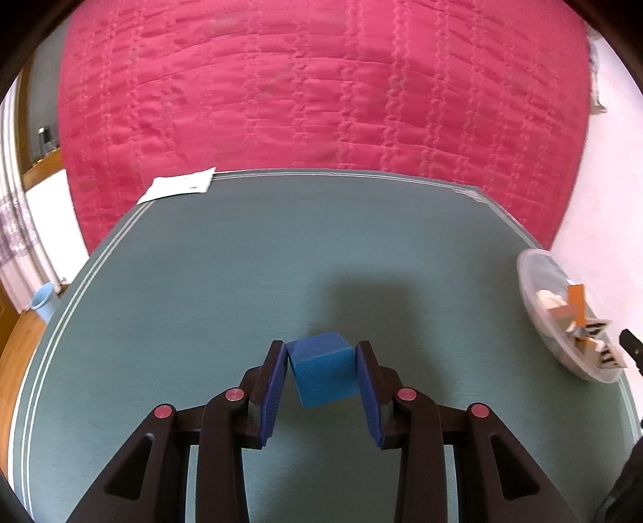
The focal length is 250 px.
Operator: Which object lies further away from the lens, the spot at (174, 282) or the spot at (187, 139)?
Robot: the spot at (187, 139)
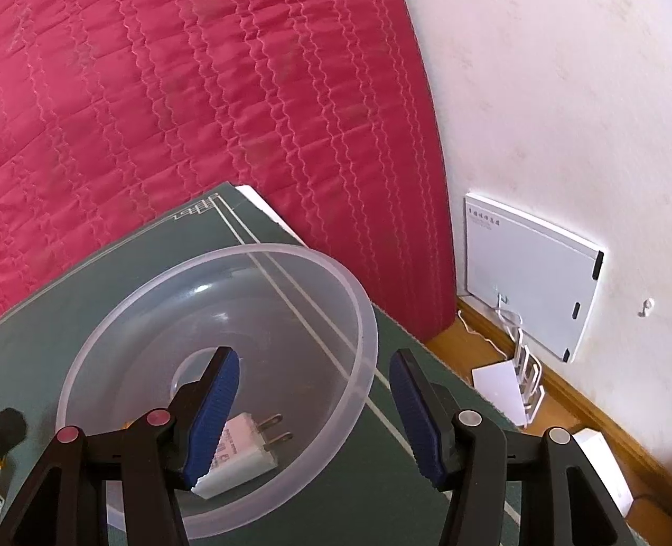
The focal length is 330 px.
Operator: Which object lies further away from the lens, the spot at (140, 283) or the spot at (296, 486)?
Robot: the spot at (140, 283)
